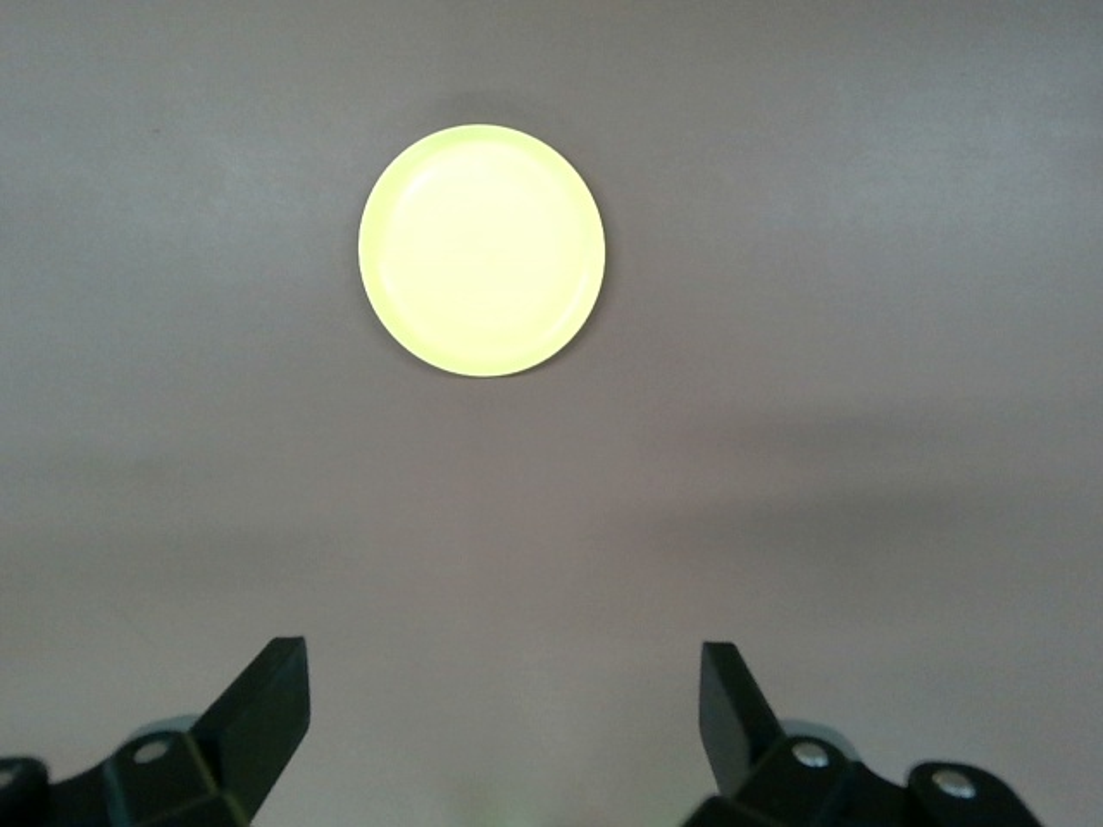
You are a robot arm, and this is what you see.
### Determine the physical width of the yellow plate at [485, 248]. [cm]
about 18.8 centimeters

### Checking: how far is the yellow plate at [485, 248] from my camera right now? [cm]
about 51.2 centimeters

